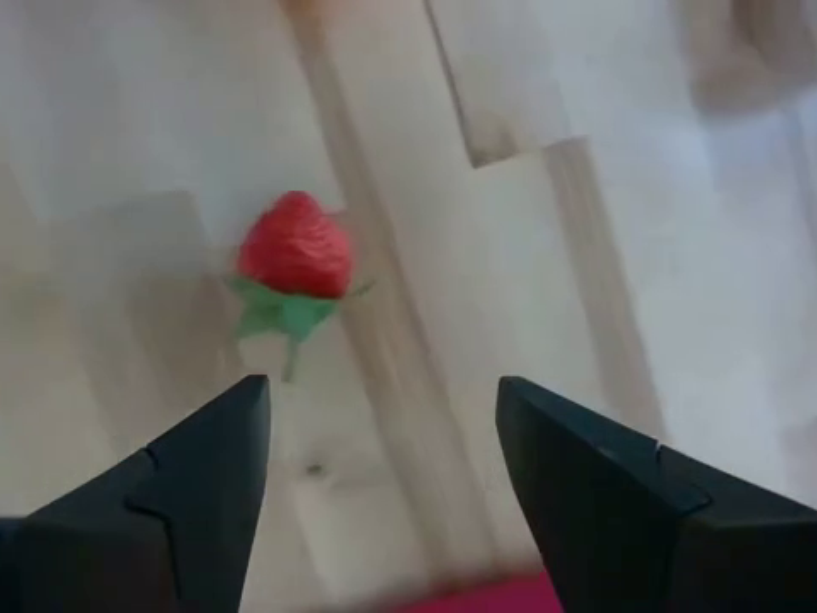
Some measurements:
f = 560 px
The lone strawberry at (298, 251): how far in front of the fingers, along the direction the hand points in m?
The lone strawberry at (298, 251): 0.040 metres.

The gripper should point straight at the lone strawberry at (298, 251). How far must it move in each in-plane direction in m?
0.023 metres left and 0.020 metres up, roughly.

